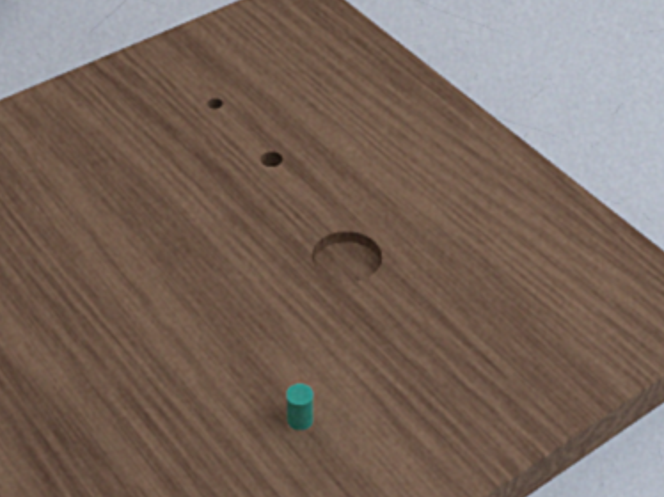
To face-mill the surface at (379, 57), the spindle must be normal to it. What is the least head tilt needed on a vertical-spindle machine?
0°.
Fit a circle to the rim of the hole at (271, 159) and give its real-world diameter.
0.7 cm.
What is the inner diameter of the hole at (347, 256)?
2.1 cm.
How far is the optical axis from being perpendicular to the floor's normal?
46°.
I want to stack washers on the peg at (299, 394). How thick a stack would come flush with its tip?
1.1 cm.
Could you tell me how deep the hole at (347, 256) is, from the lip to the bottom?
0.5 cm.
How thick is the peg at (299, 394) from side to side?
0.7 cm.
